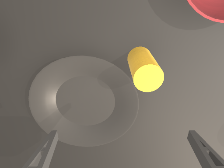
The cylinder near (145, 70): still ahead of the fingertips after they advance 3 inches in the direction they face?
Yes

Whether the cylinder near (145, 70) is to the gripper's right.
Yes

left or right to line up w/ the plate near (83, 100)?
Confirmed: left.

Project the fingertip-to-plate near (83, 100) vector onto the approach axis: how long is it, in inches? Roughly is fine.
That'd be 7 inches.

